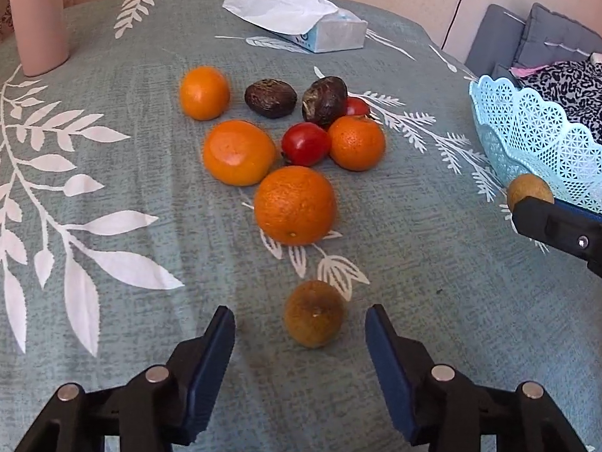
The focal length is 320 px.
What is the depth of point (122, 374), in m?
0.11
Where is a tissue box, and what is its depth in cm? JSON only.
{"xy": [339, 31], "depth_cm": 31.6}
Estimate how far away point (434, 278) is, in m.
0.17
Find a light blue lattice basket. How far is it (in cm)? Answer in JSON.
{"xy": [525, 131], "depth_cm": 28.3}
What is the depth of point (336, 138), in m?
0.19
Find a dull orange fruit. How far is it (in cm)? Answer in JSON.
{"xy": [296, 205], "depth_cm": 13.9}
